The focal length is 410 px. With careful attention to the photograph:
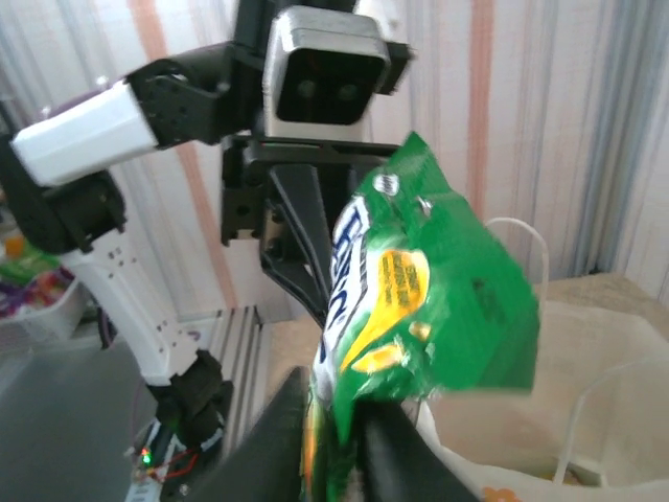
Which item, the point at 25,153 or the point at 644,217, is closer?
the point at 25,153

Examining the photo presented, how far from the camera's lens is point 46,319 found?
2.653 feet

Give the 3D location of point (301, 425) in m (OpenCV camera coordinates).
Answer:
(-0.005, 0.031, 0.072)

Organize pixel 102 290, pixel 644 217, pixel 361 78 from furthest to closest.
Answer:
pixel 644 217, pixel 102 290, pixel 361 78

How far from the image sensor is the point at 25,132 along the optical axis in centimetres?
37.2

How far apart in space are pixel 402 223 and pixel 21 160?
0.424m

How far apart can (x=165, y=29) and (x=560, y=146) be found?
2.339 feet

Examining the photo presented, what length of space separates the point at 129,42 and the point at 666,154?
88.4cm

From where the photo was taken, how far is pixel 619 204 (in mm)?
780

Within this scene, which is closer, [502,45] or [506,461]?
[506,461]

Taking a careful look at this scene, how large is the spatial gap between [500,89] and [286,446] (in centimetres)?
77.4

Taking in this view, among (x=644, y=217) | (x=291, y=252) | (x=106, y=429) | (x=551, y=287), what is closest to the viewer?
(x=291, y=252)

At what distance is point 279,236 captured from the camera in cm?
20.6

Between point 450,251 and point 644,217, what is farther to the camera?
point 644,217

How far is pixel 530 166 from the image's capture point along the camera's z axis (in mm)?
778

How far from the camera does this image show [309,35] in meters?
0.150

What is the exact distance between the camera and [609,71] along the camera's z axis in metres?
0.698

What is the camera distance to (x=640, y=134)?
713mm

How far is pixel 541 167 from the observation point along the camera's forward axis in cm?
78.0

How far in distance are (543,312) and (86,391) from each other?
749 mm

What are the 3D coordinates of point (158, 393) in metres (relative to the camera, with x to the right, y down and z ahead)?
(-0.224, 0.187, 0.528)

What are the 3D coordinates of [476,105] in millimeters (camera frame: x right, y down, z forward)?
(253, -251, 719)

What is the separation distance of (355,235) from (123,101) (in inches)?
11.20
